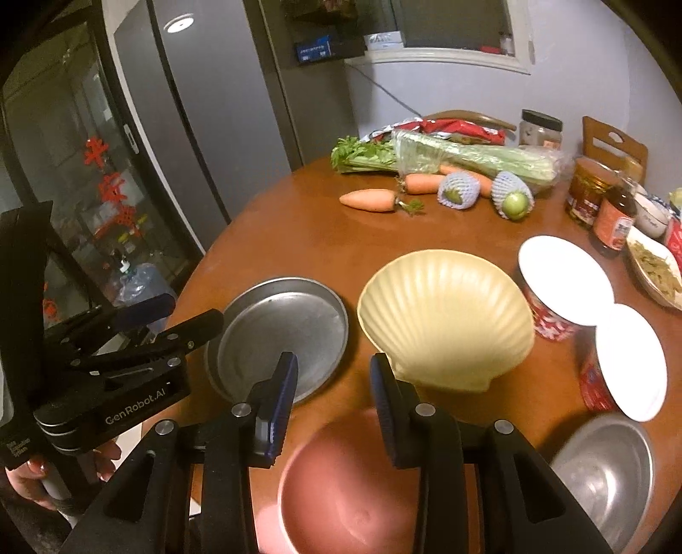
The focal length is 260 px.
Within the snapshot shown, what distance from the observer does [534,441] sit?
134 mm

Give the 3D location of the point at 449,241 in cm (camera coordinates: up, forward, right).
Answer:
(6.1, 29.6, 13.8)

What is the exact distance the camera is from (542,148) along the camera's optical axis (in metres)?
0.287

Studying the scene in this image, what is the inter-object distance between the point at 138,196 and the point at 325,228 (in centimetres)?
155.1

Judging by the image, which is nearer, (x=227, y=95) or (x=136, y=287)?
(x=227, y=95)

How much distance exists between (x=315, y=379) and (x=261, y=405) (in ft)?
0.431

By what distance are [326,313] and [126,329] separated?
0.582 feet

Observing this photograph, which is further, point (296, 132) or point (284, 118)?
point (296, 132)

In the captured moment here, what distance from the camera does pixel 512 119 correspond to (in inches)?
33.66

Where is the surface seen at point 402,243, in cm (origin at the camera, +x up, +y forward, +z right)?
(5.8, 30.7, 7.9)

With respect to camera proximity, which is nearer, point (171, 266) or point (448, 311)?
point (448, 311)

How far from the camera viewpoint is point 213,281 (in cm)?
32.4

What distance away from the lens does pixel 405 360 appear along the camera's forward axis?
0.653ft

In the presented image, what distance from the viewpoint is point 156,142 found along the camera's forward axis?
0.977 m

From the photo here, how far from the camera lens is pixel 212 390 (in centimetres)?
21.7

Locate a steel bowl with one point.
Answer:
(605,473)

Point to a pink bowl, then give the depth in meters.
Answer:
(349, 490), 0.141 meters

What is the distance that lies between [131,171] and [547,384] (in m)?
1.853

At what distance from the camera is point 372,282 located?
0.237 m
